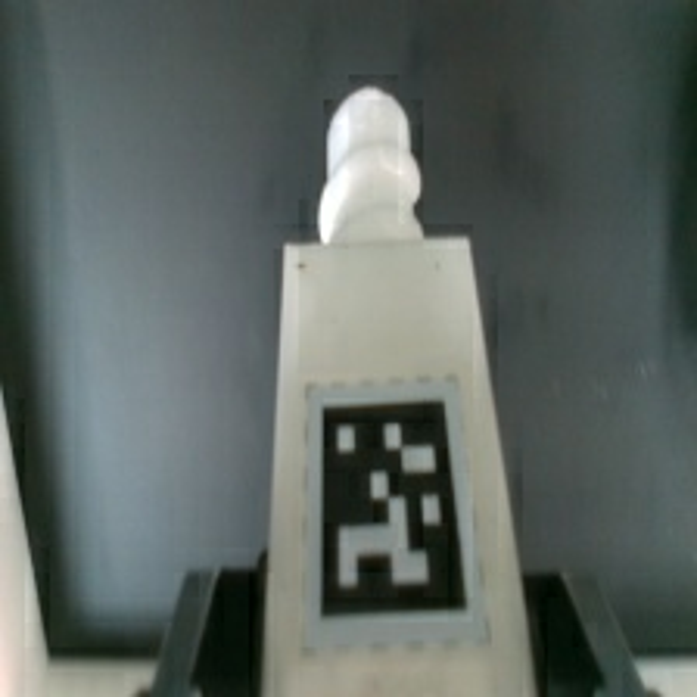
Give me the range from the camera to the spot at pixel (278, 57). Answer: 153 millimetres
How much distance lies between the spot at pixel (514, 281) and the spot at pixel (493, 200), point to point? Answer: 17 millimetres
Estimate the real-world distance between the spot at pixel (636, 228) and the spot at pixel (82, 465). Answer: 197 millimetres
Which of these is closer to the viewer: the spot at pixel (312, 54) or the spot at pixel (82, 465)? Answer: the spot at pixel (312, 54)
what depth is the spot at pixel (514, 281) at Answer: 160 millimetres
How far away does the spot at pixel (636, 228) sit from the point where this was shot? Answer: 154 millimetres
